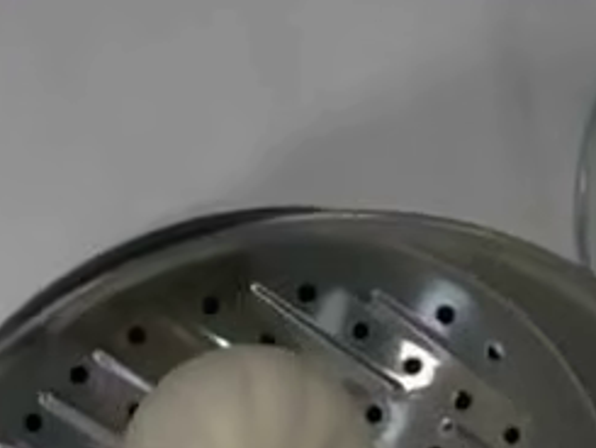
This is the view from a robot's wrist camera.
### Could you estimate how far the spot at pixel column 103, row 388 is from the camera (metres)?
0.271 m

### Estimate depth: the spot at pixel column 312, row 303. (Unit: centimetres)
29.1 cm

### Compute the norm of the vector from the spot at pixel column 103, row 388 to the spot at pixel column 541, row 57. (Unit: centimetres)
33.8 cm

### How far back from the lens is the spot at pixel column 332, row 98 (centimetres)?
45.8 cm

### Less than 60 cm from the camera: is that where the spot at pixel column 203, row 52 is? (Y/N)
Y

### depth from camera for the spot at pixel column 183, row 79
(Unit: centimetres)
43.5 cm

